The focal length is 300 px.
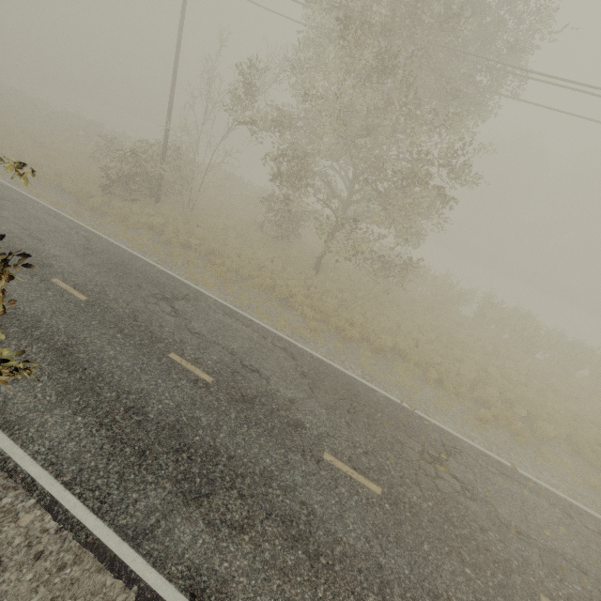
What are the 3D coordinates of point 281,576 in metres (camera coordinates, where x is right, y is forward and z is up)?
(-0.33, 5.13, -4.71)

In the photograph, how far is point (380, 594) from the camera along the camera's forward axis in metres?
5.31

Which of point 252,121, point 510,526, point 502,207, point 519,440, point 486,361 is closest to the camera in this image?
point 510,526

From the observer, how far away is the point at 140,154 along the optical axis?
1791cm

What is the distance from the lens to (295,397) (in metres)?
8.64

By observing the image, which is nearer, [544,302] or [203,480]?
[203,480]

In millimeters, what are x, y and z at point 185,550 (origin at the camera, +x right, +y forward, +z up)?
(-1934, 5051, -4206)

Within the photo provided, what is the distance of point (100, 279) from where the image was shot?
10531 mm

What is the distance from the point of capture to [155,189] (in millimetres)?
20203

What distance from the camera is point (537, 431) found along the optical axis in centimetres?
1105

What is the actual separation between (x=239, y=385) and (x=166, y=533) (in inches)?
144

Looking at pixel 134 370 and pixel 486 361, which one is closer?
pixel 134 370

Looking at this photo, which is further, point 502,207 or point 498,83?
point 502,207

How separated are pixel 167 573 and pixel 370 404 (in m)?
6.47

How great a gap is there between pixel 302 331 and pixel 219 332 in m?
3.51

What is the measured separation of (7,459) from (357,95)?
18.3 m

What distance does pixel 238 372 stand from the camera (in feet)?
28.8

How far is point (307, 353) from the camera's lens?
10.8m

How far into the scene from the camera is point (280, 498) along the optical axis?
617 centimetres

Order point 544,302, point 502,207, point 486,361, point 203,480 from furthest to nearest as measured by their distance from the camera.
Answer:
point 502,207, point 544,302, point 486,361, point 203,480

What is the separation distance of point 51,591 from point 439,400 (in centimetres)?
1091
